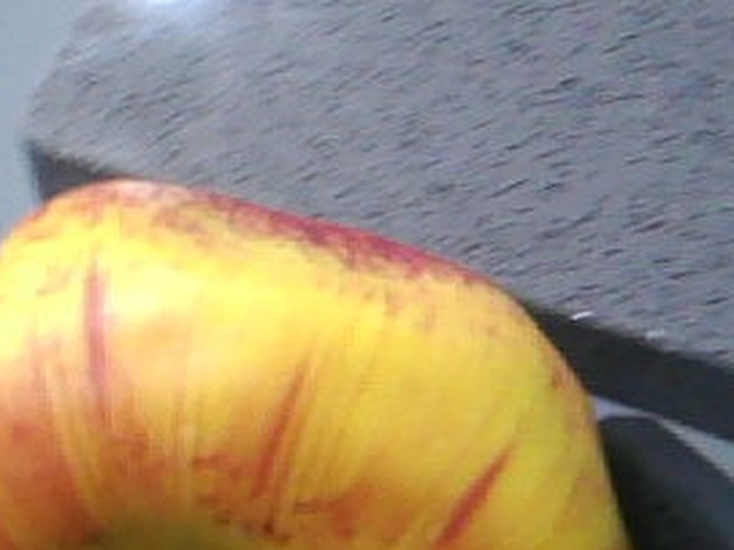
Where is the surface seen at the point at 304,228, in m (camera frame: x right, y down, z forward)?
(-0.005, -0.004, 0.111)

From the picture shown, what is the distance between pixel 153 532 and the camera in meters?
0.095

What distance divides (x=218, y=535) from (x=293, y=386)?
0.012 meters

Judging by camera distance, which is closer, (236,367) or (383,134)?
(236,367)

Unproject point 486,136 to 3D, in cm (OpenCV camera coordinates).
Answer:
(3.4, -3.9, 38.3)

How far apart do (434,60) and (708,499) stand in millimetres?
304

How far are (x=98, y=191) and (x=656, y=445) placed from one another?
0.166 feet

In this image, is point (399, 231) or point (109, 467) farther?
point (399, 231)

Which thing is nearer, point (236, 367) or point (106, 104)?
point (236, 367)

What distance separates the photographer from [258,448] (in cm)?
9.4

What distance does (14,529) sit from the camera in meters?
0.093

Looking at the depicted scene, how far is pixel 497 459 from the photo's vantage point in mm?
97

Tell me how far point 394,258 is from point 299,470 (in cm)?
2.2

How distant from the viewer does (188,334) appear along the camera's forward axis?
9.5 centimetres

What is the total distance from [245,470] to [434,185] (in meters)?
0.283

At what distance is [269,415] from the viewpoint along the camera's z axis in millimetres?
94

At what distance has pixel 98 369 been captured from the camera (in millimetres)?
94

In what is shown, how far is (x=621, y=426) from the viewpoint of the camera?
0.116m

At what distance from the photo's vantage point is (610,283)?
1.181 feet

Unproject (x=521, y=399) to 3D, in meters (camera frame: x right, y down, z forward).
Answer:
(0.011, 0.009, 0.101)
